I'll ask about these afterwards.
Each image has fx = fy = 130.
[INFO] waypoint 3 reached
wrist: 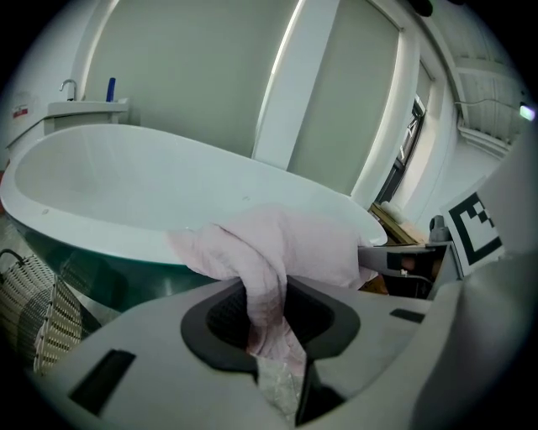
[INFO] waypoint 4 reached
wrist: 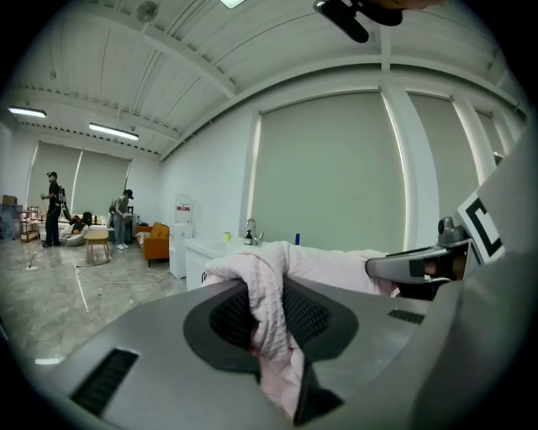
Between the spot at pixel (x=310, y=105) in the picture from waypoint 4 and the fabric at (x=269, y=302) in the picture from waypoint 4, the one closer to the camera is the fabric at (x=269, y=302) in the picture from waypoint 4.
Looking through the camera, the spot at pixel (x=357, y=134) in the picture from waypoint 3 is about 80.2 cm away.
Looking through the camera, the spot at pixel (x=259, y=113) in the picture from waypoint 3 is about 66.5 cm away.
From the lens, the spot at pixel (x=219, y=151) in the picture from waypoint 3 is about 58.6 cm away.
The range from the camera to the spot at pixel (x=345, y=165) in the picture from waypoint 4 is 100.1 cm.
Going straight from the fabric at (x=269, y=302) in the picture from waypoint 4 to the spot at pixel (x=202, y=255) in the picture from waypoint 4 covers 98.3 cm.
